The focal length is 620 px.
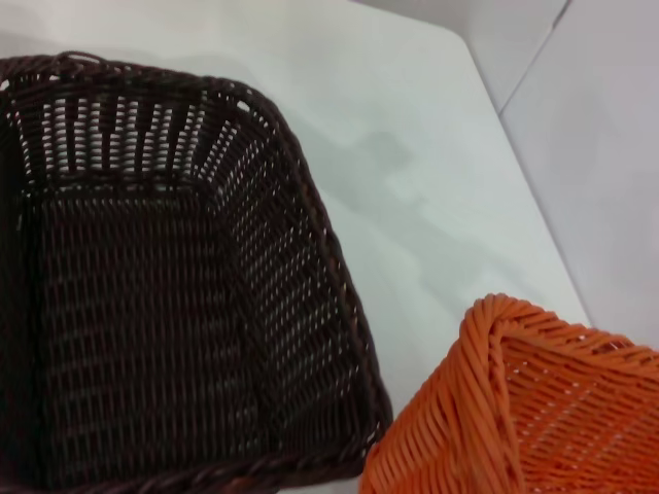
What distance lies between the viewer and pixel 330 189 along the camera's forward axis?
578 millimetres

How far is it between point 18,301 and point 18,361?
1.76 inches

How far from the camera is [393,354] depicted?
0.481m

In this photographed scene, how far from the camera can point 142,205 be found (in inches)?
19.08

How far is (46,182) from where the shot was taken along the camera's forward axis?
460 millimetres

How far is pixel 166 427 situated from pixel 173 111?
0.743 feet

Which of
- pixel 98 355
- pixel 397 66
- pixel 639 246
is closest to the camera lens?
pixel 98 355

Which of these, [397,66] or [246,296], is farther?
[397,66]

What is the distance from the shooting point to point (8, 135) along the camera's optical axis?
41.0cm

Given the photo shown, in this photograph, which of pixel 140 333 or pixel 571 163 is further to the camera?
pixel 571 163

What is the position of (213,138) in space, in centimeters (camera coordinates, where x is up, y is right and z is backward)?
(8.6, -9.6, -48.6)

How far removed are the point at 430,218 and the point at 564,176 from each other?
169 millimetres

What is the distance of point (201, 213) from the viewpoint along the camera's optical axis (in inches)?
19.64

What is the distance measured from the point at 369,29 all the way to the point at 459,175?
267 millimetres

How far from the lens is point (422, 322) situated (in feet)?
1.678

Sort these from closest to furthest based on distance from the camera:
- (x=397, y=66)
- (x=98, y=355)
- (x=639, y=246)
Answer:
(x=98, y=355) < (x=639, y=246) < (x=397, y=66)

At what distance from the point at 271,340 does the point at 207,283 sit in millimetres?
71

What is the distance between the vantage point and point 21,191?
0.443 m

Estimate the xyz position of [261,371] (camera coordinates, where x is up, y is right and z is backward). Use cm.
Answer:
(-8.3, -5.1, -42.2)

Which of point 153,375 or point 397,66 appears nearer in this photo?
point 153,375

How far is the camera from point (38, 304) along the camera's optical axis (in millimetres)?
405

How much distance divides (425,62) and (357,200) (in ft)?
1.014

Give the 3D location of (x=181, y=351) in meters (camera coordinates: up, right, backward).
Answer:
(-0.069, -0.103, -0.417)
